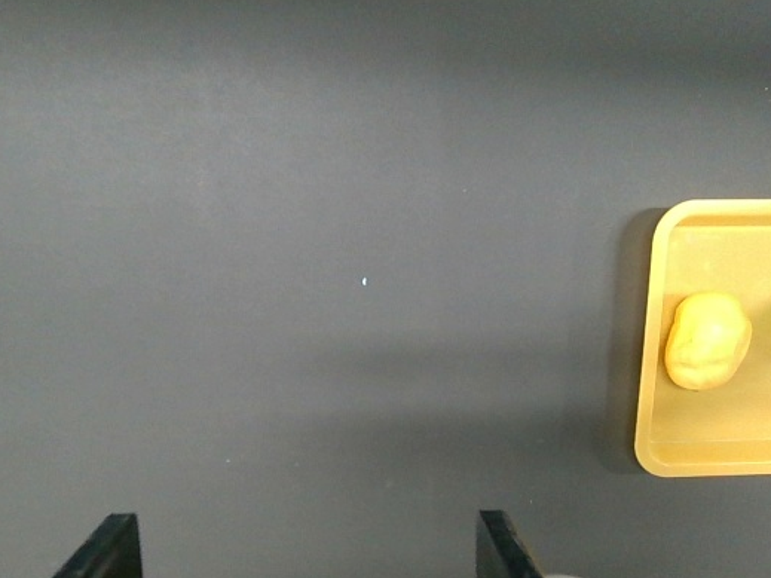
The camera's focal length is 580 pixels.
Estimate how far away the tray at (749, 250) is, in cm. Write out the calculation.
Real size ≈ 26.7 cm
Opposite edges: (725, 201), (725, 474)
Apparent size = 474 − 201 = 273 px
Depth = focal length × real size ÷ apparent size = 580 × 26.7 ÷ 273 = 56.7 cm
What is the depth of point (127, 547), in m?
0.143
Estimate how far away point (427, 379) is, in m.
0.560
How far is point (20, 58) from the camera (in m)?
0.492
